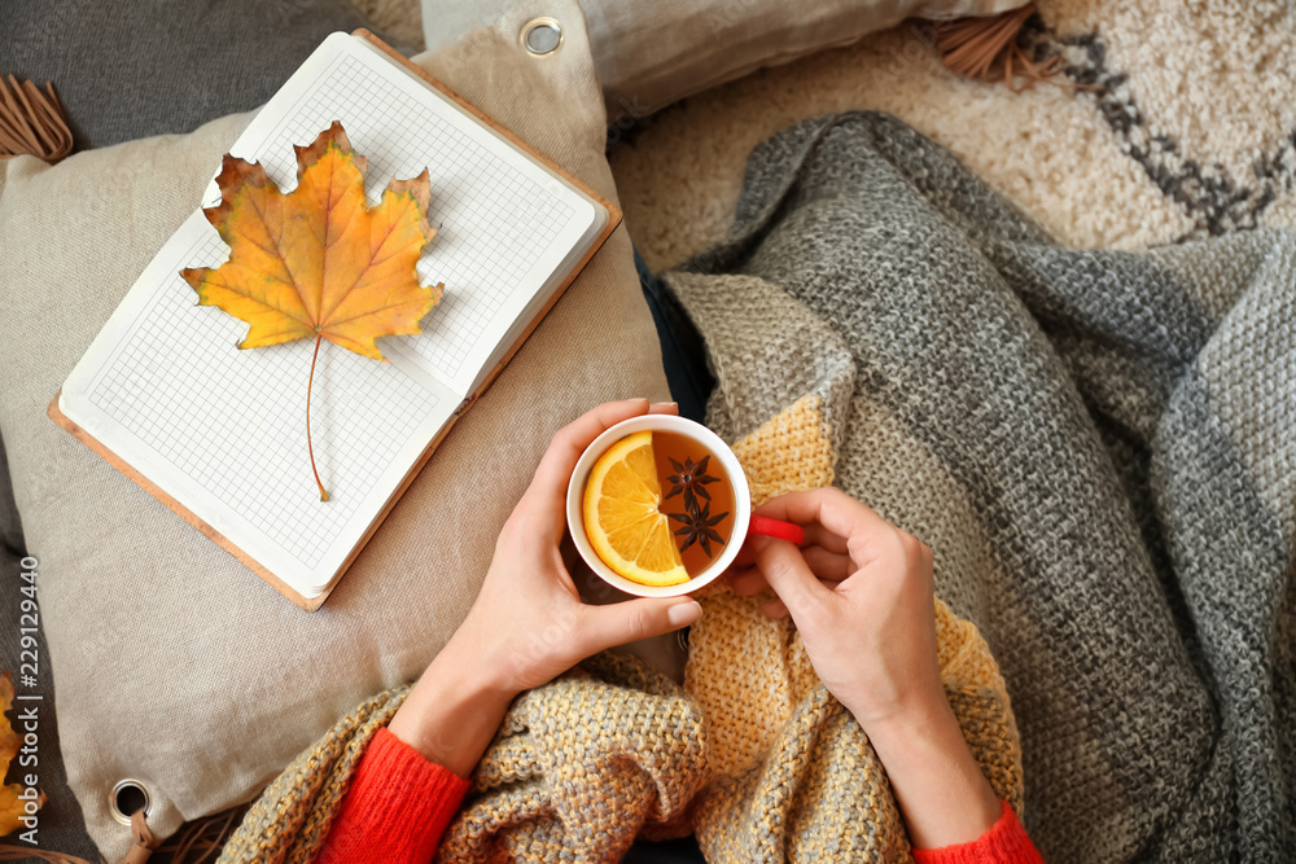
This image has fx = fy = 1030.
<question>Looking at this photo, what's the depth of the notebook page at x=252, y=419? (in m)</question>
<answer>0.57</answer>
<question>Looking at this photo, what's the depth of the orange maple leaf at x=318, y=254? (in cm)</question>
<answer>56</answer>
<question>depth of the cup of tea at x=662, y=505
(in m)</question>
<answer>0.54</answer>
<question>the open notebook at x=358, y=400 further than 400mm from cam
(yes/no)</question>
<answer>yes</answer>
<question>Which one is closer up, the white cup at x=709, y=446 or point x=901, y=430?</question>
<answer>white cup at x=709, y=446</answer>
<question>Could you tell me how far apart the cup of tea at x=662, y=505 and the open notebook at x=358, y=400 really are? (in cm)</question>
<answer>18</answer>
